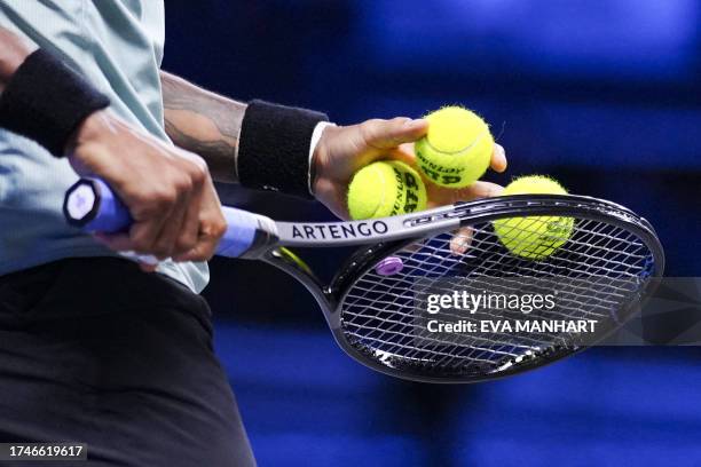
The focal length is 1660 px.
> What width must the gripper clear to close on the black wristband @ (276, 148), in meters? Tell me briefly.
roughly 0.07 meters
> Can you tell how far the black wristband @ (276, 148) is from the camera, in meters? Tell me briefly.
About 1.43 meters from the camera.
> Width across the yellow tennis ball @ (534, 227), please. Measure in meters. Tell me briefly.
0.07 meters wide.
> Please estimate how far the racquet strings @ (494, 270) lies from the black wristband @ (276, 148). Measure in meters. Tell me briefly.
About 0.22 meters.
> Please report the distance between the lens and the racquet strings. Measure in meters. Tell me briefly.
Looks like 1.44 meters.
